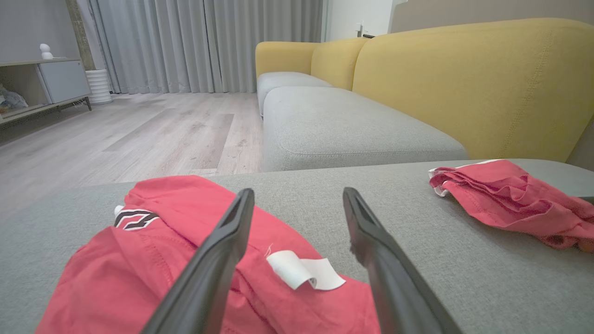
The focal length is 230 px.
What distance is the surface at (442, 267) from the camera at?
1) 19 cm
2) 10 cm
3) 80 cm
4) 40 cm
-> 1) 19 cm
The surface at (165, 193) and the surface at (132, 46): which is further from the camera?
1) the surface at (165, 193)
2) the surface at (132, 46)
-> 2) the surface at (132, 46)
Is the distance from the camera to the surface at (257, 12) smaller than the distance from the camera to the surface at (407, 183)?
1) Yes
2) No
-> 2) No
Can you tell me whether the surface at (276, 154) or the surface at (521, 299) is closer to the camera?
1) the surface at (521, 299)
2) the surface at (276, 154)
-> 1) the surface at (521, 299)
